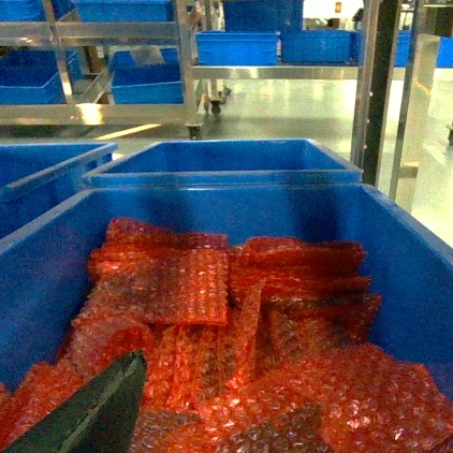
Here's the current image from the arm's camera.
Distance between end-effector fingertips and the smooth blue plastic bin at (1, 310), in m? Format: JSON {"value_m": 0.297}
